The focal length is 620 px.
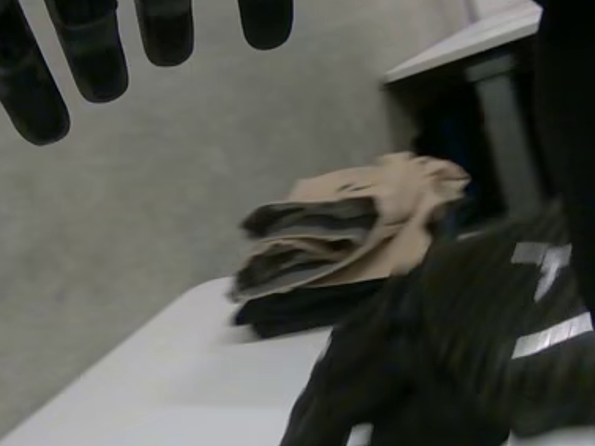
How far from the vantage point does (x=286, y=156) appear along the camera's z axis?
1308 millimetres

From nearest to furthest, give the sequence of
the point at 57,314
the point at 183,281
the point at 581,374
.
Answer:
the point at 581,374
the point at 57,314
the point at 183,281

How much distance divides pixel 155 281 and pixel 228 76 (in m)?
0.449

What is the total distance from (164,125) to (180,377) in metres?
0.492

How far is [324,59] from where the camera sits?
152.0 centimetres

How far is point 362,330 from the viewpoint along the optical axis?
0.224 metres

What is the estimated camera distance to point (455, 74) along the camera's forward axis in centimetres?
186.7

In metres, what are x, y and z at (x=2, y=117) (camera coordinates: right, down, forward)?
(-0.370, -0.132, 0.777)

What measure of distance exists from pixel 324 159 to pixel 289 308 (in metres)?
0.826

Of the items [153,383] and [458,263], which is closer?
[458,263]

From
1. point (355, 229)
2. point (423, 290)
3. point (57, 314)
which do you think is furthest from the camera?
point (57, 314)

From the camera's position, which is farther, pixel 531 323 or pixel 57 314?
pixel 57 314

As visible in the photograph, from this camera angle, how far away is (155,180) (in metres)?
0.980

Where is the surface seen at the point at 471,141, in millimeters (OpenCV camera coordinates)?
(518, -243, 1890)

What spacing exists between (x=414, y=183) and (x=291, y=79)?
0.792 meters

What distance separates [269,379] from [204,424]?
77 millimetres

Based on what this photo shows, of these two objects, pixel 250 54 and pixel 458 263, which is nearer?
pixel 458 263

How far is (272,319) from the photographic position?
0.661 meters

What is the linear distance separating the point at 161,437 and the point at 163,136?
579 mm

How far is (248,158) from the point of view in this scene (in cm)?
119.6

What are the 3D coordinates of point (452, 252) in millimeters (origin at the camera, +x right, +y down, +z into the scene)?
(52, 10, 210)

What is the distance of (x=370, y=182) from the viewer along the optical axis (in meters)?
0.630

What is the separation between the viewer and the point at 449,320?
19.2cm
